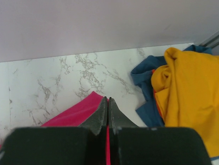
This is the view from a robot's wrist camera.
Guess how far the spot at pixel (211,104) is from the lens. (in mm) 301
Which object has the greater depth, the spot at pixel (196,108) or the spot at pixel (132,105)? spot at pixel (132,105)
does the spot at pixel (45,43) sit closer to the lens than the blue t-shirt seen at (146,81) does Yes.
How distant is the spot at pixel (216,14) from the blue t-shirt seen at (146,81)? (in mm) 231
